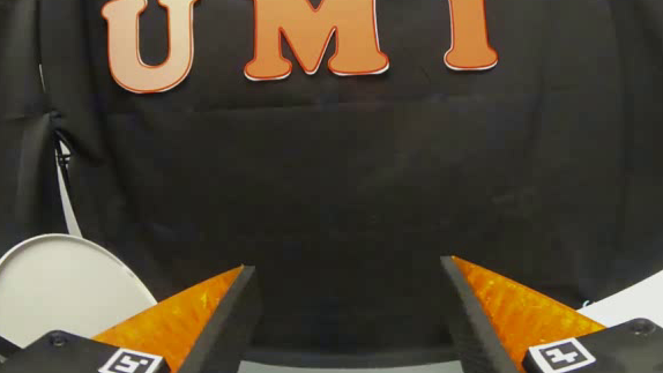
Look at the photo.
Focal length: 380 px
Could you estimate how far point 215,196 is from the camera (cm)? 112.2 cm
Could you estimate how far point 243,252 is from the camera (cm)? 117.9 cm
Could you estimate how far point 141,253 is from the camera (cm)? 128.0 cm
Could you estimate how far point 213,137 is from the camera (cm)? 105.8 cm
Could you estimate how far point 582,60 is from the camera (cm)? 94.9 cm
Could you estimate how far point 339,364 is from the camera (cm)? 135.5 cm
